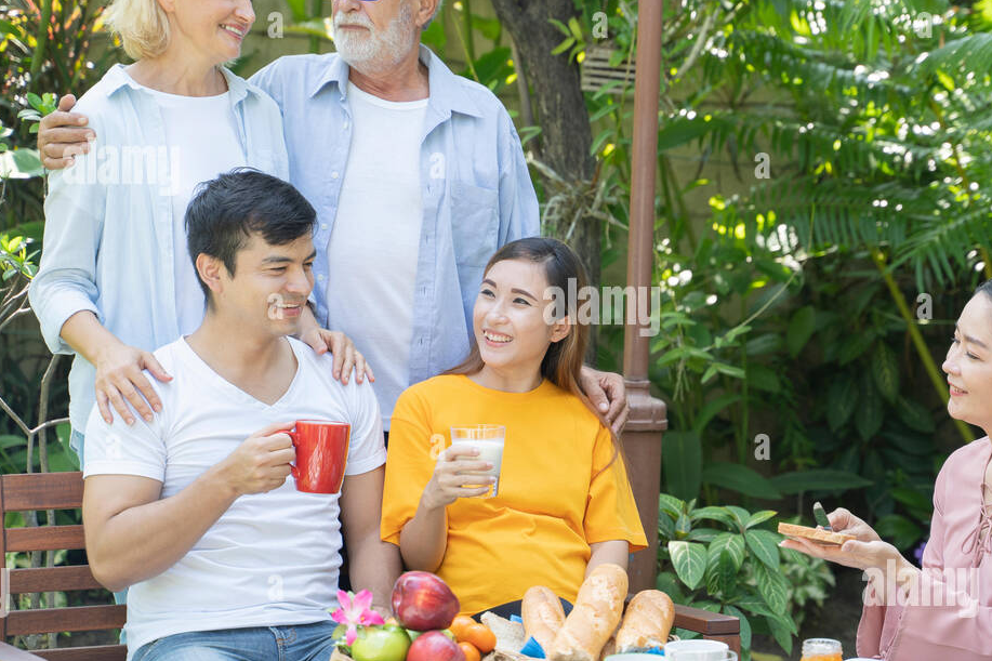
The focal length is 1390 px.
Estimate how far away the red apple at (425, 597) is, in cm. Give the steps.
Edges: (391, 602), (459, 602)
Real size ≈ 11.9 cm
Size in the image = 459 - 391 = 68 px
Depth = focal length · real size / size in the image = 1390 · 11.9 / 68 = 243.2 cm
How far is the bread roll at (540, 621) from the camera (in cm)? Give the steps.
Edges: (548, 588), (548, 657)
Real size ≈ 13.0 cm
Size in the image = 657 - 588 = 69 px
Depth = focal length · real size / size in the image = 1390 · 13.0 / 69 = 261.9 cm
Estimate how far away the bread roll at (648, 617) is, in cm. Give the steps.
Edges: (644, 590), (644, 651)
Real size ≈ 11.3 cm
Size in the image = 651 - 590 = 61 px
Depth = focal length · real size / size in the image = 1390 · 11.3 / 61 = 257.5 cm
